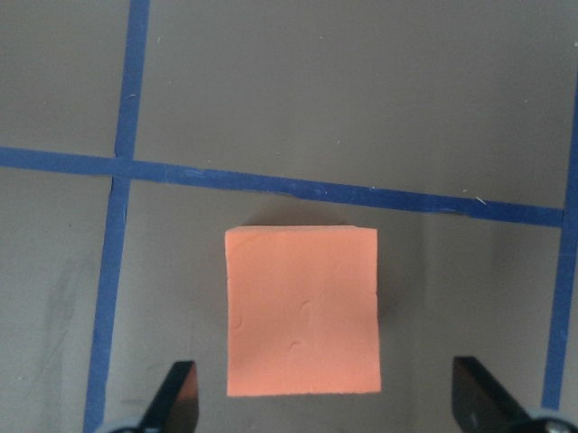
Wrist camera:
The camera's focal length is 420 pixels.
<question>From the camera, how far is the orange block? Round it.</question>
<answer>16 centimeters.</answer>
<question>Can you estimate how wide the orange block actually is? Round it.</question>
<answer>6 centimeters.</answer>
